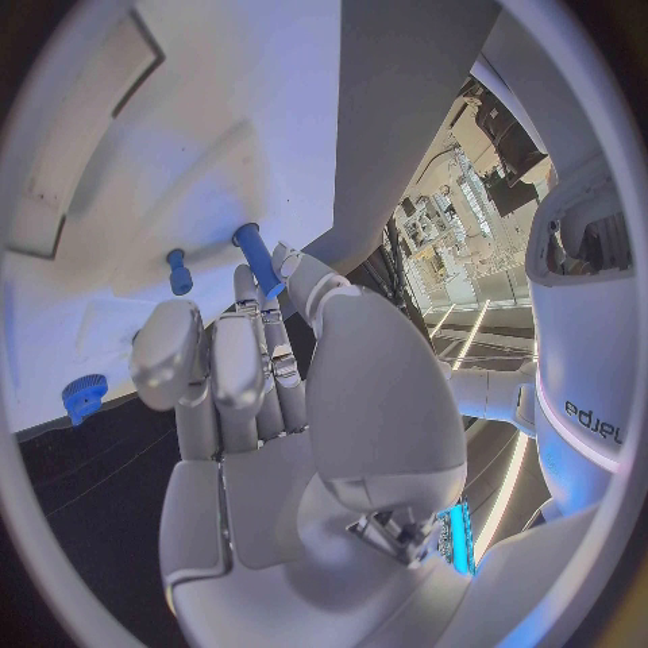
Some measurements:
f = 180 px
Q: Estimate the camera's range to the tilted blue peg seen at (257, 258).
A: 11.4 centimeters
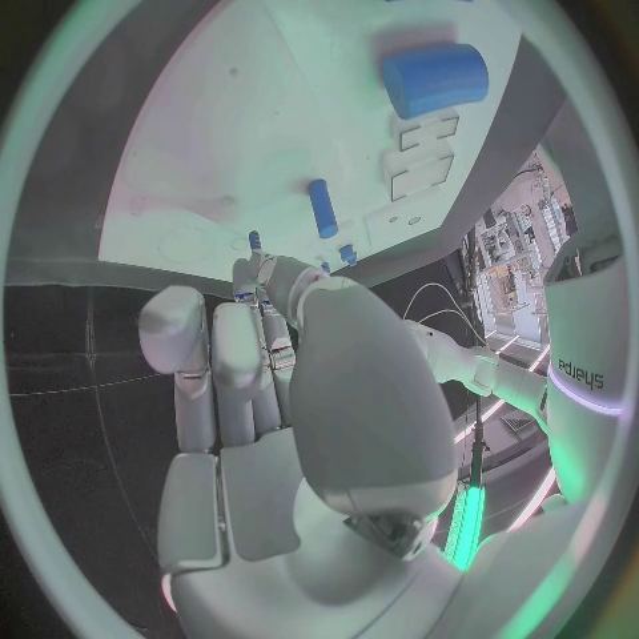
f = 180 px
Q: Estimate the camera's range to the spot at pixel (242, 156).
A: 9.9 centimeters
